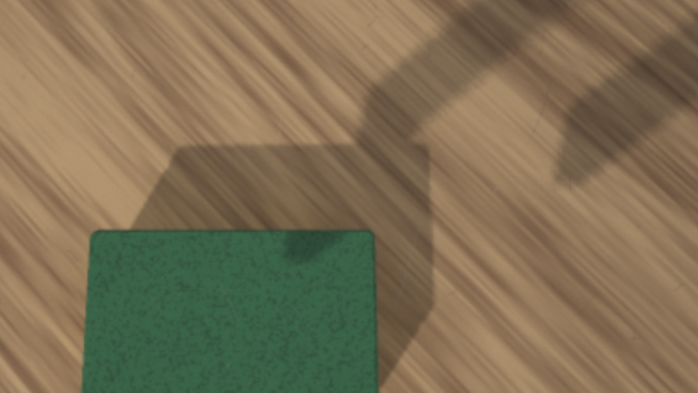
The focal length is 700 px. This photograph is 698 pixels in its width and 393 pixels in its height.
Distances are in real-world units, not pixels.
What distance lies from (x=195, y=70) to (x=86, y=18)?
0.155 feet

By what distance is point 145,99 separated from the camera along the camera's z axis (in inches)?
9.90

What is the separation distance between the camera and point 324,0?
26.4cm

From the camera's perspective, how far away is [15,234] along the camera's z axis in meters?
0.238

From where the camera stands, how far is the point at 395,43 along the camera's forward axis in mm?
262

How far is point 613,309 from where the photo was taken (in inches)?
9.72

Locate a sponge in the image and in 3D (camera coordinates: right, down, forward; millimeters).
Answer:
(231, 327), at (-35, 39, 204)

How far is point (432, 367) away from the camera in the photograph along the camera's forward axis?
0.239 m

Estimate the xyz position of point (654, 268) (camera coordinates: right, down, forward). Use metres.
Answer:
(0.103, 0.025, 0.251)

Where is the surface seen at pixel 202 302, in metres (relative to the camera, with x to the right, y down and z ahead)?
(-0.044, 0.032, 0.205)

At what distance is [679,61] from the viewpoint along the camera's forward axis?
267 mm

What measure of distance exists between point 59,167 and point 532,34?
0.180m

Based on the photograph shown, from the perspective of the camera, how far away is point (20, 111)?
0.811 ft
